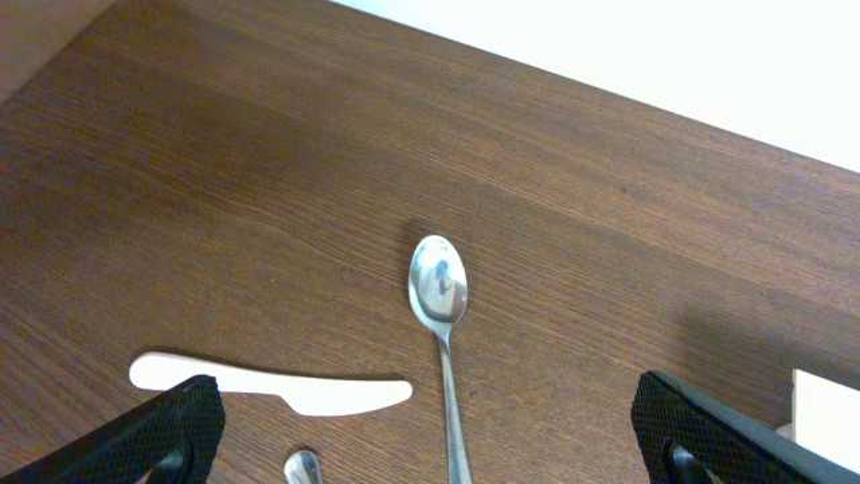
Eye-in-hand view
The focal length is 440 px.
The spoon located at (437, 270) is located 20.1 centimeters from the end effector's fingertips.
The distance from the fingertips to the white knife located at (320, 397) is 20.4 centimeters.
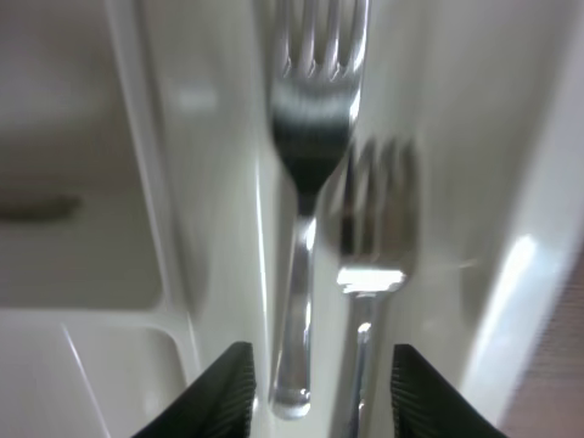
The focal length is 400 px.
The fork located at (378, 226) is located 4.7 centimeters from the end effector's fingertips.
